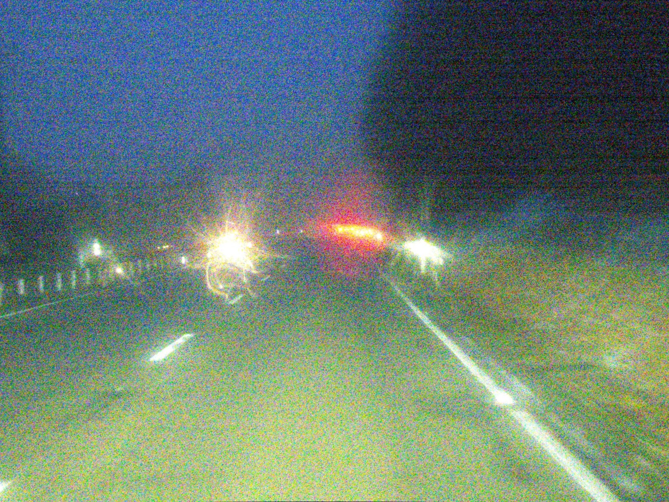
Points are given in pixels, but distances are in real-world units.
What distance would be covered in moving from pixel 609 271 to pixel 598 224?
657 centimetres

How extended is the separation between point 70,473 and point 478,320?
42.1ft

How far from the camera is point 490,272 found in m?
32.1

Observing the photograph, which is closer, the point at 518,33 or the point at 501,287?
the point at 501,287

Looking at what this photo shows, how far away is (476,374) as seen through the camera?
583 inches

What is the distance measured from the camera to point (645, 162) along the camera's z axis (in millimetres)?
28154

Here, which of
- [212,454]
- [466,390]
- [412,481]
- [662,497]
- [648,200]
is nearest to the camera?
[662,497]

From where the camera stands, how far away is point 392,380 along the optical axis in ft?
45.9

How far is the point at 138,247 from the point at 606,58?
48.4 ft

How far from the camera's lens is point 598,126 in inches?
1406

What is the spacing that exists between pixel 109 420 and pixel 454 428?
8.75ft

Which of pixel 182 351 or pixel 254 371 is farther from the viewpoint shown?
pixel 182 351

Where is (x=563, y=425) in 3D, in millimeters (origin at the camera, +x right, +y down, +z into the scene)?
(1733, 1311, 10853)

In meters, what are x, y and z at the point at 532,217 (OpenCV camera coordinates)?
(5.09, -0.86, 36.97)

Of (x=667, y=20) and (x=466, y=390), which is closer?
(x=466, y=390)

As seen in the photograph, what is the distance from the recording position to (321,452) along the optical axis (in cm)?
969

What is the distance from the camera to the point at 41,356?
1711 centimetres

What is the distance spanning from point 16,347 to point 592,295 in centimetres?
754

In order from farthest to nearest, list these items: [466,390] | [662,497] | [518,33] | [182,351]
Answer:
[518,33], [182,351], [466,390], [662,497]

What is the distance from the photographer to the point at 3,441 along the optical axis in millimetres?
10077

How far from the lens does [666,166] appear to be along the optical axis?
2648 cm

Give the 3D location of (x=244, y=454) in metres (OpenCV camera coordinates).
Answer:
(-0.61, 1.37, 9.68)

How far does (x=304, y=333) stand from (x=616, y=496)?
12.0 metres
